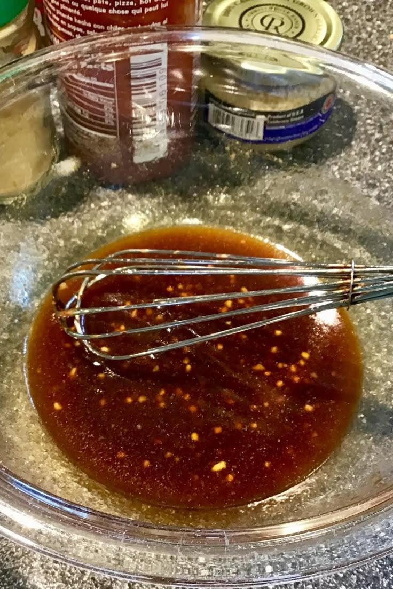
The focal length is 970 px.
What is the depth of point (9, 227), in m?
0.481
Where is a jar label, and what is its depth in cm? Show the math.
Location: (268, 120)
Opposite edges: (205, 121), (328, 118)
Apparent span = √((328 - 205)² + (121 - 118)²) = 123 px
Real span ≈ 6.1 cm
Distance = focal length · real span / apparent span = 970 · 6.1 / 123 = 48.1 cm
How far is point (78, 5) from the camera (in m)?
0.430
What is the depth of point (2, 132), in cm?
45.7
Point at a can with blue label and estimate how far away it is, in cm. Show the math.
Location: (265, 97)
Opposite edges: (203, 88), (333, 106)
Apparent span = √((333 - 203)² + (106 - 88)²) = 131 px
Real span ≈ 6.5 cm
Distance = focal length · real span / apparent span = 970 · 6.5 / 131 = 48.1 cm
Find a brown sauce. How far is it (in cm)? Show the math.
Location: (198, 389)
Opposite edges: (29, 384), (359, 394)
Apparent span = √((359 - 29)² + (394 - 384)²) = 330 px
Real span ≈ 15.0 cm
Distance = focal length · real span / apparent span = 970 · 15.0 / 330 = 44.1 cm
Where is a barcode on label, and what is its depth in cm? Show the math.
Location: (149, 102)
Opposite edges: (148, 160), (151, 45)
Apparent span = √((151 - 148)² + (160 - 45)²) = 115 px
Real span ≈ 5.7 cm
Distance = focal length · real span / apparent span = 970 · 5.7 / 115 = 48.1 cm
